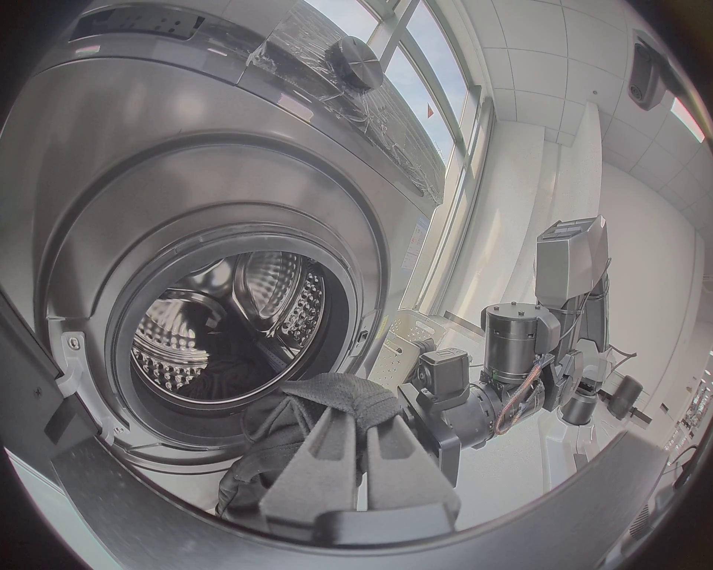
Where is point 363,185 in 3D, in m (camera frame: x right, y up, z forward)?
(0.009, 0.110, 0.200)

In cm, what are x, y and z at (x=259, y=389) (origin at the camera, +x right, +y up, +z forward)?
(-18.3, -19.9, 31.7)

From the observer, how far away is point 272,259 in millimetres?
488

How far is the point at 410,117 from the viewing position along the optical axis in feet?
0.682

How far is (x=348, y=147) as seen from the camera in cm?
16.2

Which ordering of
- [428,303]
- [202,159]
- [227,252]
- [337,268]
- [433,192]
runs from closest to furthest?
[202,159]
[227,252]
[337,268]
[433,192]
[428,303]

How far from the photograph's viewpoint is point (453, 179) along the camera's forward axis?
67.39 inches

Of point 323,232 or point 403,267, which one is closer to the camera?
point 323,232

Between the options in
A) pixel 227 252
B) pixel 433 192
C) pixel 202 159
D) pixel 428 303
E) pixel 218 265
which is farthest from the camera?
pixel 428 303

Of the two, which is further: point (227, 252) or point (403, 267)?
point (403, 267)

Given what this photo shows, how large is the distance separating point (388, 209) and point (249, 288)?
1.279 feet

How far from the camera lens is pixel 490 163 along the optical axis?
1.740 meters

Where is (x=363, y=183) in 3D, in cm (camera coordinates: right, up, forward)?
(0.9, 11.2, 19.9)

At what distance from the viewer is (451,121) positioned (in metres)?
1.346

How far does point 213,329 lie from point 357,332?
40.1 cm

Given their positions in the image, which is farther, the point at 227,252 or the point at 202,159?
the point at 227,252

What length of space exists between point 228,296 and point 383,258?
1.208 feet

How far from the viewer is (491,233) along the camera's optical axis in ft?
6.173

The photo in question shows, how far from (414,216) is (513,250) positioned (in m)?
2.224

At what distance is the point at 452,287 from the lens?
2198 millimetres

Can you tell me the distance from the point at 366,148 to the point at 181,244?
0.622 feet

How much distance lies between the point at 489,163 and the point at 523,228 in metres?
0.861

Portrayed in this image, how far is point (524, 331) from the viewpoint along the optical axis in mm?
126
